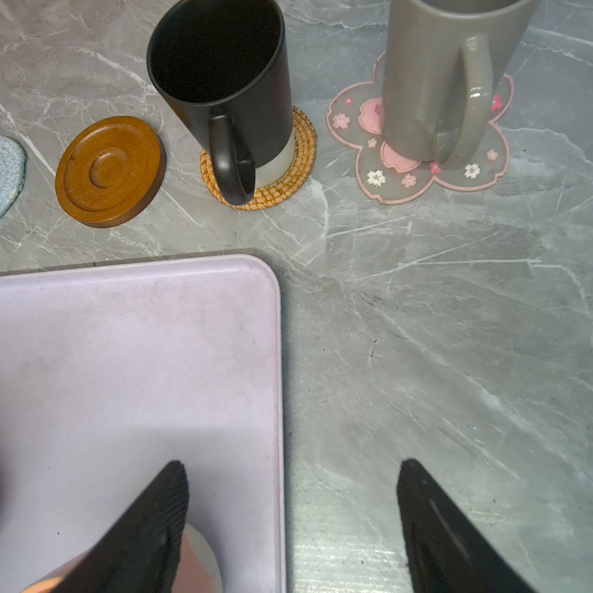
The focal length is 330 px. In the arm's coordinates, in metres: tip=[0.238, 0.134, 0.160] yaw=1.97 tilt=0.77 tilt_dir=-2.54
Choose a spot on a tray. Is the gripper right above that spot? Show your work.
Tray: pixel (74, 360)
Where the gripper would land: (329, 425)
Offset right in the image ≈ -0.210 m
Offset up in the image ≈ 0.046 m
Image right, in the arm's axes = (cos(yaw), sin(yaw)) = (cos(1.97), sin(1.97)) = (-0.389, 0.921)
Image up, in the arm's axes = (-sin(yaw), cos(yaw)) = (-0.921, -0.389)
Move = offset right * image right + offset up * image up = -0.210 * (-0.389, 0.921) + 0.046 * (-0.921, -0.389) = (0.039, -0.211) m
New position = tip + move = (0.238, 0.134) + (0.039, -0.211) = (0.277, -0.077) m
Distance to move = sqrt(0.039^2 + (-0.211)^2) = 0.215 m
Lined up (within 0.02 m)? 0.215 >= 0.02, so no
